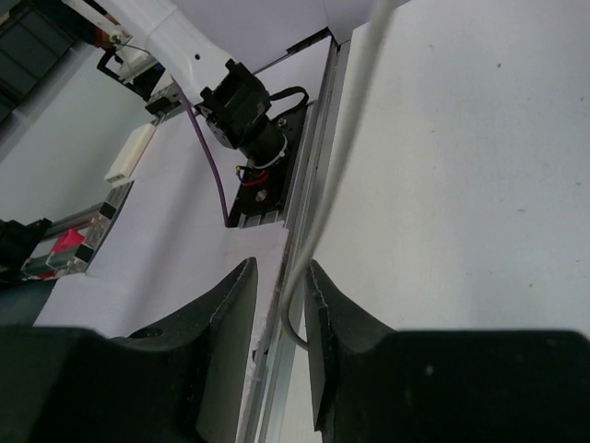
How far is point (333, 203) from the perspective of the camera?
16.84 inches

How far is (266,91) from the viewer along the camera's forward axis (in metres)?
0.468

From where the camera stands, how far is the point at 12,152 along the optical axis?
6.356 feet

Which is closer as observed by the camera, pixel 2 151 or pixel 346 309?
pixel 346 309

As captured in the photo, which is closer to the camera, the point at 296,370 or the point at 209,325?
the point at 209,325

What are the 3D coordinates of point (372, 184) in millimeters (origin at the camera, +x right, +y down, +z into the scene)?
(88, -49, 410)

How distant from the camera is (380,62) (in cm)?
53.8

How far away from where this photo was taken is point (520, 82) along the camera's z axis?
0.370 m

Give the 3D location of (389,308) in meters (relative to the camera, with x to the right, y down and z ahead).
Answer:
(0.082, 0.071, 0.316)

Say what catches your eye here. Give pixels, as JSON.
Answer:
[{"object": "cable", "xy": [343, 148]}]

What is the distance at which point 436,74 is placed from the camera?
452 mm

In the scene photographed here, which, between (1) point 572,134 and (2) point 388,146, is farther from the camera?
(2) point 388,146

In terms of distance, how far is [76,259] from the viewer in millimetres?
738

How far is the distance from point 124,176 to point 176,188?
25.6cm

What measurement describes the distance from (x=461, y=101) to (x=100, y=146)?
236.4 cm

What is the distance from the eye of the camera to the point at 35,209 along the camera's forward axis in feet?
6.421

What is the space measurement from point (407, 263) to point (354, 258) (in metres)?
0.056

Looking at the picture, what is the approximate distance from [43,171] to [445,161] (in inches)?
90.29
